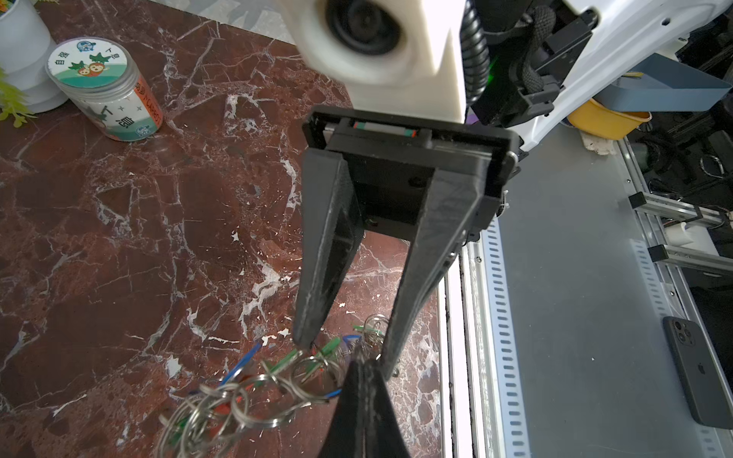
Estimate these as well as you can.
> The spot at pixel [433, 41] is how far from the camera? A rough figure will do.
Roughly 6 cm from the viewpoint.
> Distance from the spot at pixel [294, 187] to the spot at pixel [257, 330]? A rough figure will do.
Around 20 cm.
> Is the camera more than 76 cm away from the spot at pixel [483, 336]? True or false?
false
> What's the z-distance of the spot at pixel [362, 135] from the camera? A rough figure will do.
The depth is 12 cm.
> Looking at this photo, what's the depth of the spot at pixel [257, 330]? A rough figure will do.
Depth: 33 cm.
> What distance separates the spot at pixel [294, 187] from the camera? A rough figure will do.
The camera is 41 cm from the spot at pixel [294, 187].
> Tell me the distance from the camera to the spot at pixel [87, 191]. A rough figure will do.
About 34 cm.
